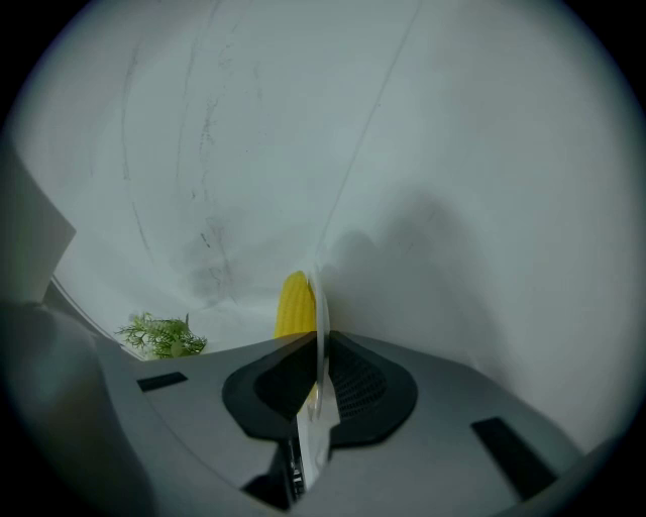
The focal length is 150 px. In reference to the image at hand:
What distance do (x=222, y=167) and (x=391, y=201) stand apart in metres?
0.183

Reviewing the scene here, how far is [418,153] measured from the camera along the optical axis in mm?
80

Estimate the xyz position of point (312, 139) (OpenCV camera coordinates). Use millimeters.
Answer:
(-13, -127, 141)

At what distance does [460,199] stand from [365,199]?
0.287ft

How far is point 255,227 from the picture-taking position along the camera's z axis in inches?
7.90

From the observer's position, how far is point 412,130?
82 millimetres

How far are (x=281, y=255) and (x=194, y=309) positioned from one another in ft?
0.991

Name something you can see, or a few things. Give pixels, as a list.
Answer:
- corn [294, 303]

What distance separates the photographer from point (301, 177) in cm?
16.7

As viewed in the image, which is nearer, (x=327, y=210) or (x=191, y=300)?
(x=327, y=210)

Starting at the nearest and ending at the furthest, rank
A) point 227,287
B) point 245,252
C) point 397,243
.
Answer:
point 397,243
point 245,252
point 227,287

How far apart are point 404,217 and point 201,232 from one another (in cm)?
25.4

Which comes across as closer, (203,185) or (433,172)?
(433,172)

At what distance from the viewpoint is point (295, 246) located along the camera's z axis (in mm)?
232

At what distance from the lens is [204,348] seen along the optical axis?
20.3 cm

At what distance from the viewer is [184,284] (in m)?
0.248

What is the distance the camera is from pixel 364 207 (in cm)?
13.6

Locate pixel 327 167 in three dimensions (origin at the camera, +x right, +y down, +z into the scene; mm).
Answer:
(4, -105, 163)
